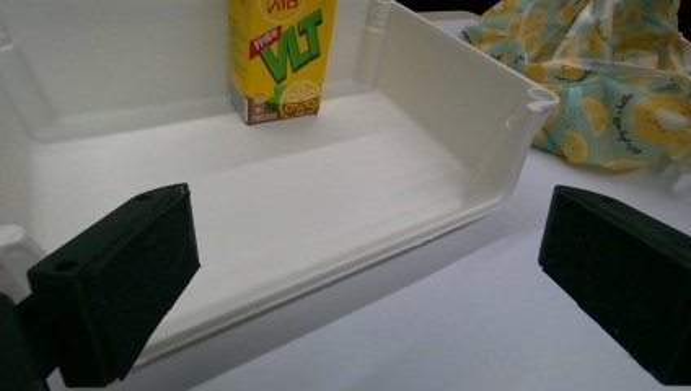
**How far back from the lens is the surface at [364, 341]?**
It's 17.1 cm away.

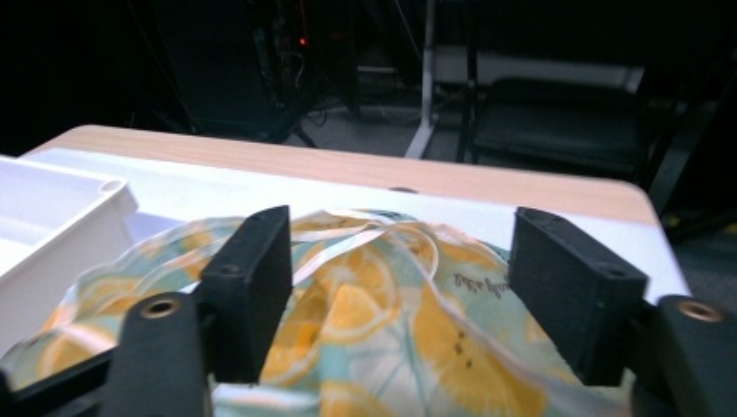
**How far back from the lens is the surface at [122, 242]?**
It's 30.2 cm away.

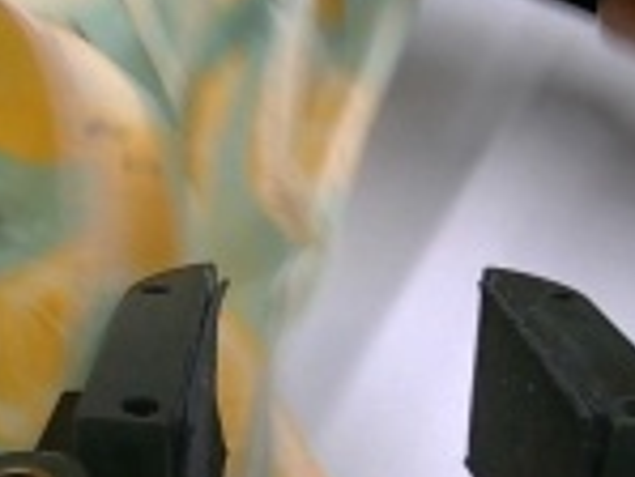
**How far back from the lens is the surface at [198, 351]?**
It's 8.6 cm away.

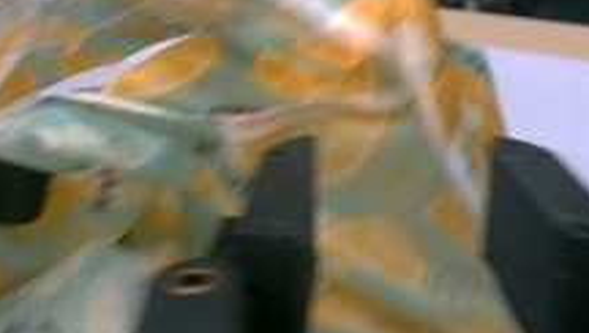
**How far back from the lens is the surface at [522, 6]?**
It's 99.4 cm away.

